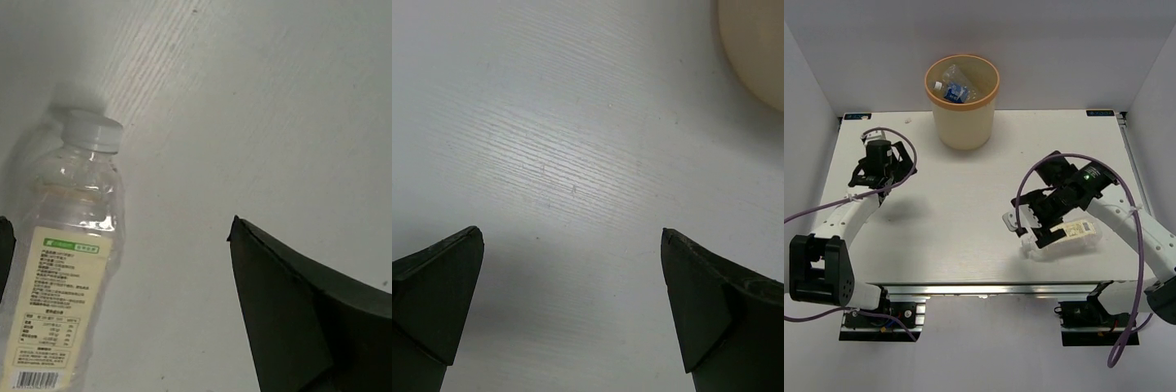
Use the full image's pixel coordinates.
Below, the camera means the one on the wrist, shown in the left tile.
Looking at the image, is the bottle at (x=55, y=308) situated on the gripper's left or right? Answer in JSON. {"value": "left"}
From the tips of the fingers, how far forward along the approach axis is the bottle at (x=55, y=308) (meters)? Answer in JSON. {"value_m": 0.021}
